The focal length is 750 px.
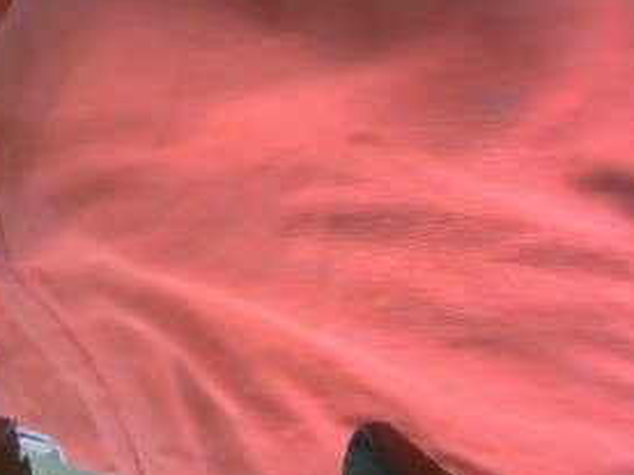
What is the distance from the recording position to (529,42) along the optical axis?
6.02 inches

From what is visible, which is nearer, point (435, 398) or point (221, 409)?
point (435, 398)

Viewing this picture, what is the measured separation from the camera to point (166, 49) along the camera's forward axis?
0.187 meters

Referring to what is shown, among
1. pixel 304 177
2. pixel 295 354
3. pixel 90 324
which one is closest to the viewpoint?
pixel 304 177

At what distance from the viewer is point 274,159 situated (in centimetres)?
18.8

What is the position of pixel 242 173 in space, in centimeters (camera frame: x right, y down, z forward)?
(-2.0, -1.7, 19.4)

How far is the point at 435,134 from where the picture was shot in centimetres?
16.5

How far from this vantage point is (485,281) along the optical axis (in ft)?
0.571

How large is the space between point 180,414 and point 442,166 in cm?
12.5

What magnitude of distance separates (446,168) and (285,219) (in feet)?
0.149

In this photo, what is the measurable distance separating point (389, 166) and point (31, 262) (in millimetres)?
136

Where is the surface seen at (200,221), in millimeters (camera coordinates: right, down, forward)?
(-32, -4, 205)

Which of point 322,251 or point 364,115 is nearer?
point 364,115

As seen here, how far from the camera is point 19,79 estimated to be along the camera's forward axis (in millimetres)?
221

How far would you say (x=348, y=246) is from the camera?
0.187m

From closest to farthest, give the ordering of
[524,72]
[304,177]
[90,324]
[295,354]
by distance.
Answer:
[524,72] → [304,177] → [295,354] → [90,324]

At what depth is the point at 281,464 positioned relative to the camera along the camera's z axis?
0.226 metres

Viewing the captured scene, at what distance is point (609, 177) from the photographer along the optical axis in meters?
0.157

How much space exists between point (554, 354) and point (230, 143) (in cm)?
8.9

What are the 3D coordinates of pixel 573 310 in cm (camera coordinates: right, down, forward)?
(5.2, 1.5, 16.8)

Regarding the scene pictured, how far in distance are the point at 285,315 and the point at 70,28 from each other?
0.332ft

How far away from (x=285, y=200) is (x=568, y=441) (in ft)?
0.272

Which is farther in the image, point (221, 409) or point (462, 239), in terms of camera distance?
point (221, 409)
